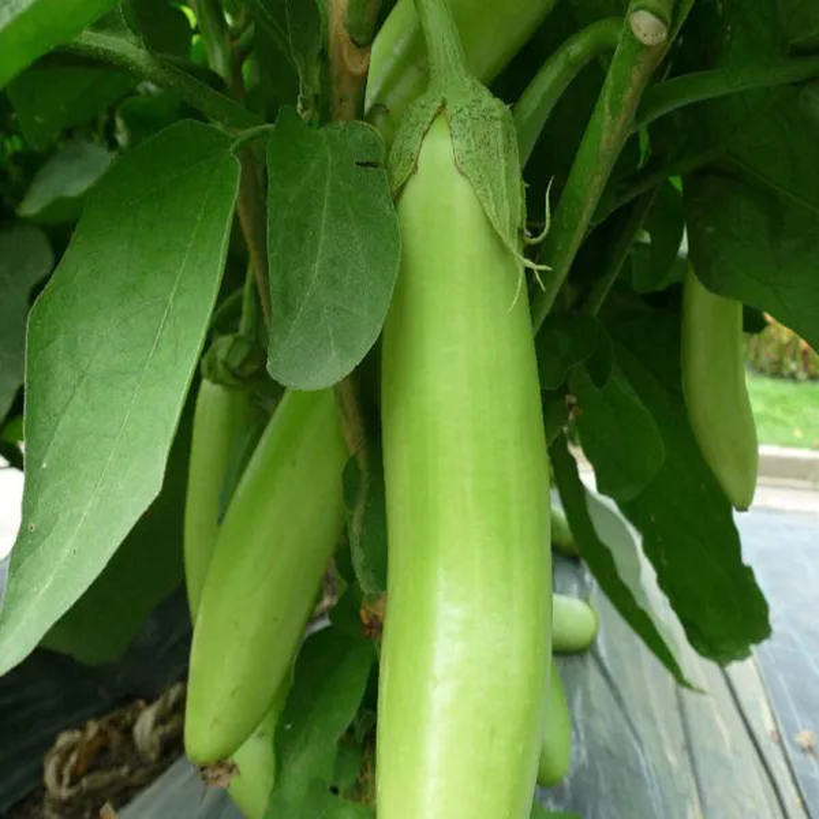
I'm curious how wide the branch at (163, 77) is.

Around 1.1 cm

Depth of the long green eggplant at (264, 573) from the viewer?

Around 64.0 cm

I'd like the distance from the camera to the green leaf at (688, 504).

Around 87.4 cm

